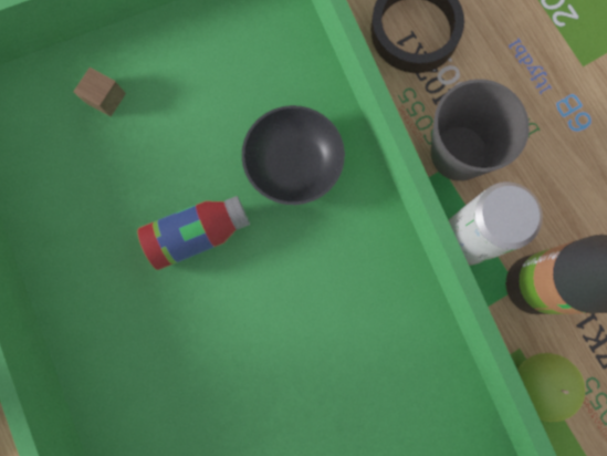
Q1. what is distance of the point at (422, 127) to the camera
A. 55.9 cm B. 32.3 cm
A1. A

Q2. what is distance of the point at (168, 452) to the camera
A. 51.4 cm B. 77.6 cm C. 22.5 cm D. 34.0 cm
A2. A

Q3. what is distance of the point at (377, 34) to the camera
A. 98.5 cm B. 55.2 cm
A3. B

Q4. what is distance of the cup at (478, 130) to the camera
A. 101.3 cm B. 54.5 cm
A4. B

Q5. what is distance of the bowl at (293, 155) to the camera
A. 27.8 cm B. 109.8 cm C. 218.2 cm D. 55.2 cm
A5. D

